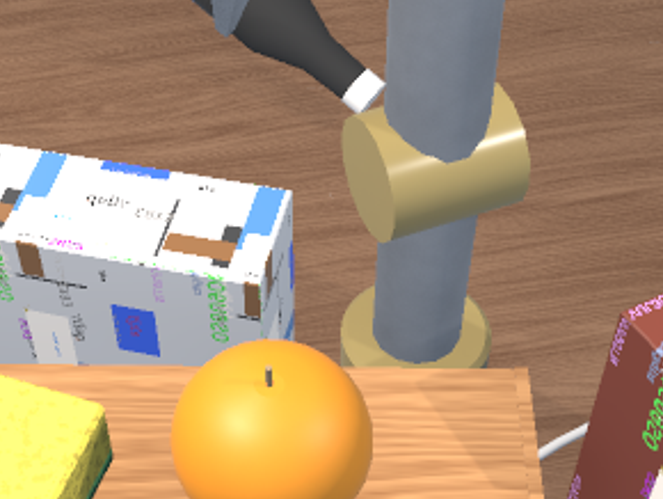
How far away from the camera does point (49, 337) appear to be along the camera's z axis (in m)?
0.613

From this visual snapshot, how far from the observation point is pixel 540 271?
3.034 ft

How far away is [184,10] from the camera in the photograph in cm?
111.9

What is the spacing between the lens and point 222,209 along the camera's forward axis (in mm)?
578

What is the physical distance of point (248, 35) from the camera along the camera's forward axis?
3.169ft

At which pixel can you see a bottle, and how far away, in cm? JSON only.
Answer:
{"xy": [268, 10], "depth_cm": 95.3}
